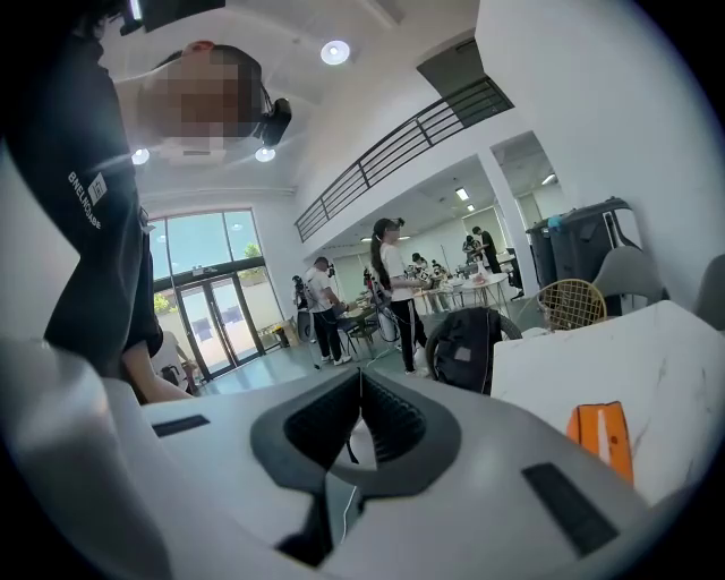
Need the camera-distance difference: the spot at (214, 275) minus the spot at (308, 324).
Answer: 1.23 m
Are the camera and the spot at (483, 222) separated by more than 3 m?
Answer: Yes
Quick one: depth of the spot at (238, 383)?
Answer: 2.62 m
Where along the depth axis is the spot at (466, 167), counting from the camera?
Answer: 2.44 m
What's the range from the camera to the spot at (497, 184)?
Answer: 1.88 m
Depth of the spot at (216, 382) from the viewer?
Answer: 2.91 m
